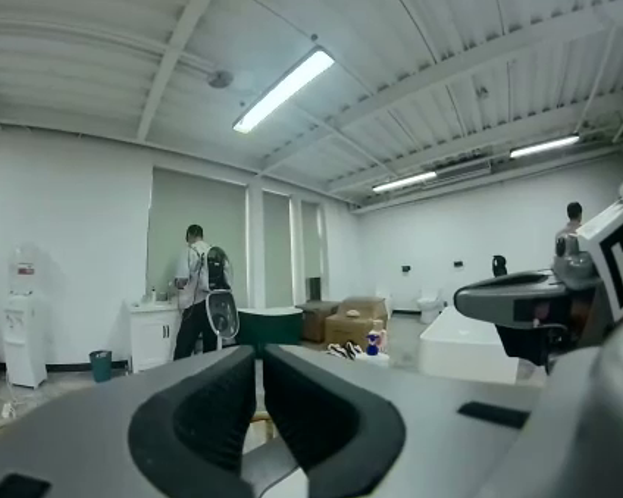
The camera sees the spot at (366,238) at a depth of 5.32 meters.
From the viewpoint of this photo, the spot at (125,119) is 1.63 meters away.
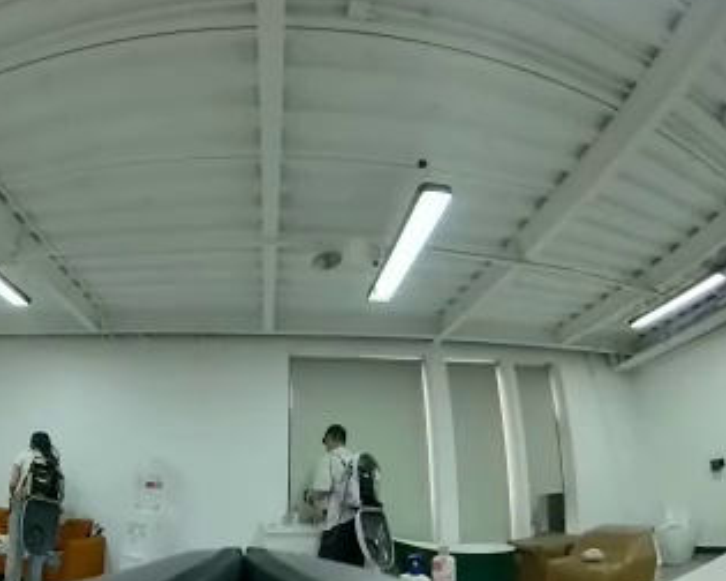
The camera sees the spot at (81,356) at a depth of 2.81 meters.
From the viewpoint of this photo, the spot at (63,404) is 2.48 meters away.
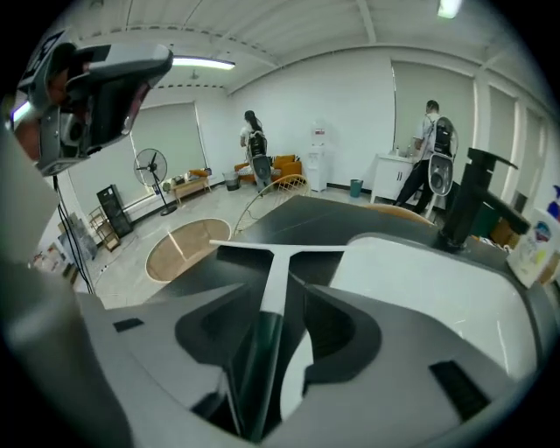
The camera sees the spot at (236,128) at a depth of 3.25 meters.
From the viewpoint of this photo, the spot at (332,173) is 2.43 meters away.
